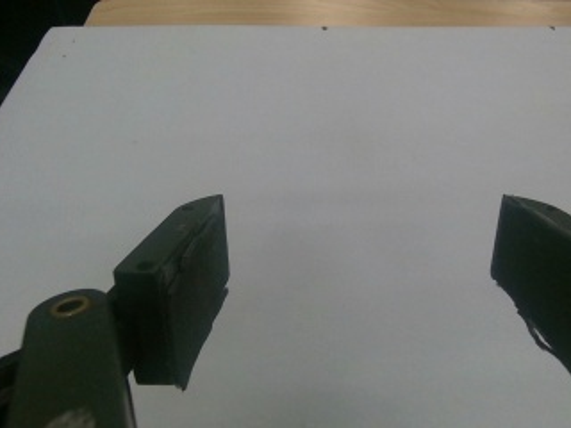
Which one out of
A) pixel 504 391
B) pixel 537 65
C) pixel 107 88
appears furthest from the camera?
pixel 537 65

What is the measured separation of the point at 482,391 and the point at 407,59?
23.3 centimetres

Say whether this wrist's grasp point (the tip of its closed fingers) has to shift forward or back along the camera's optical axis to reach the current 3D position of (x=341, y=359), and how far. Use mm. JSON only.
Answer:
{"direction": "forward", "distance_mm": 37}

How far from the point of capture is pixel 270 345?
151 mm

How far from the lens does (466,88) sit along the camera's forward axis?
10.25 inches

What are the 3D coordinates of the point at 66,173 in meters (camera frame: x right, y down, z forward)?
(-0.111, -0.021, 0.209)

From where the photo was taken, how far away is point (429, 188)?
0.663 ft

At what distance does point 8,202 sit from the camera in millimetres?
197

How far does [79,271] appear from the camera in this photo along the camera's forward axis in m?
0.173

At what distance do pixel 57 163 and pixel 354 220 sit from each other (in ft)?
0.516

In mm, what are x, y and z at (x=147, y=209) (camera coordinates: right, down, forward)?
(-66, -2, 194)

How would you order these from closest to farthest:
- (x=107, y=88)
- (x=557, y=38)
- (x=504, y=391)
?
(x=504, y=391) → (x=107, y=88) → (x=557, y=38)

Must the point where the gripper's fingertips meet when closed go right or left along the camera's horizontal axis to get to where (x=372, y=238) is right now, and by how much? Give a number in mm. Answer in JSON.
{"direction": "right", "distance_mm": 21}

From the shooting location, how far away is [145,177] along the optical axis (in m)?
0.207

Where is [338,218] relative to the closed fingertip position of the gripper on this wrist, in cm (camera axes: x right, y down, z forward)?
(0.6, 0.0, 7.9)

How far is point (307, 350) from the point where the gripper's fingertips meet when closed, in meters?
0.065

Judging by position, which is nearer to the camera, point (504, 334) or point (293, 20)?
point (504, 334)

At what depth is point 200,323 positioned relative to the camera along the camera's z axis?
0.275ft

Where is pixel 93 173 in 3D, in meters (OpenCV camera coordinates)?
(-0.098, -0.021, 0.209)

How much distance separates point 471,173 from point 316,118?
0.097 m

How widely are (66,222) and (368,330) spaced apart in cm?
14.6

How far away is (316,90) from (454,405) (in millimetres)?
199

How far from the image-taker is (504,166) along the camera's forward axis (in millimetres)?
212

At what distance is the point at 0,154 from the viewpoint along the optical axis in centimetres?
21.8

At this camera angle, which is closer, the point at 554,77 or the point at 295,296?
the point at 295,296

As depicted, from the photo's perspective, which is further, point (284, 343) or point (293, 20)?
point (293, 20)

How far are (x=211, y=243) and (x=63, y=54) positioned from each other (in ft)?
0.853
